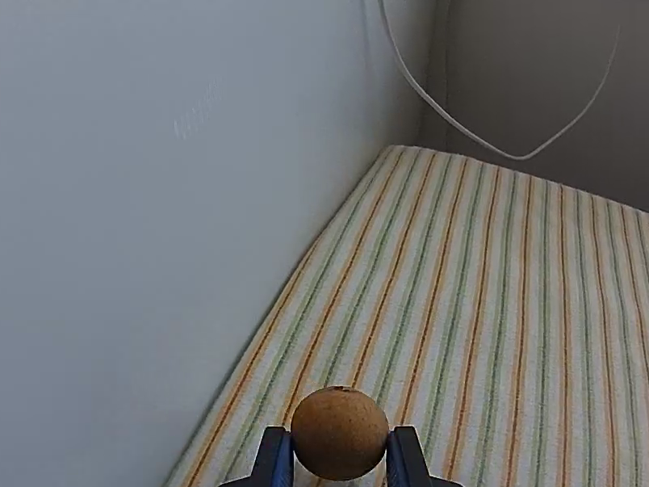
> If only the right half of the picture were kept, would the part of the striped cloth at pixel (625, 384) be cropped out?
no
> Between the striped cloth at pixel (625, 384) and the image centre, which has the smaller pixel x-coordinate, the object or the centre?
the centre
